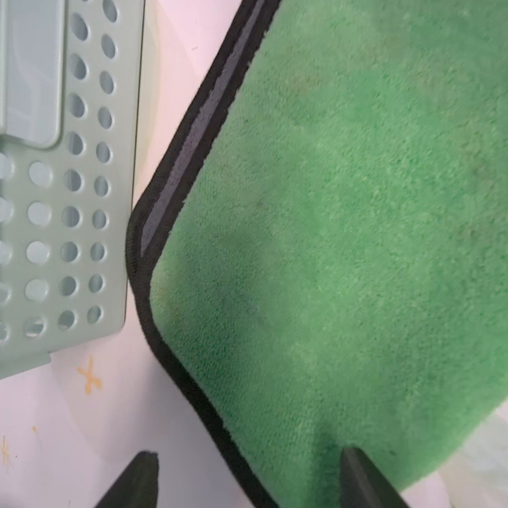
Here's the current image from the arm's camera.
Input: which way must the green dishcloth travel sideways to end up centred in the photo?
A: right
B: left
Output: B
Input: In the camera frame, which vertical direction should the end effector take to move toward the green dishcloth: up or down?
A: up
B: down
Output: A
